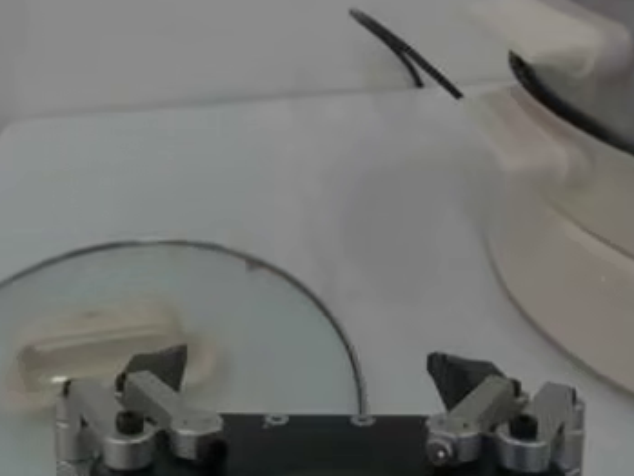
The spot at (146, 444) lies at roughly 14.5 cm from the camera.
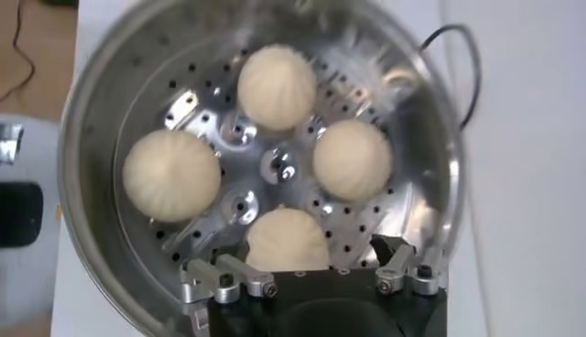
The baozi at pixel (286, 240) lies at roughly 23.9 cm from the camera.
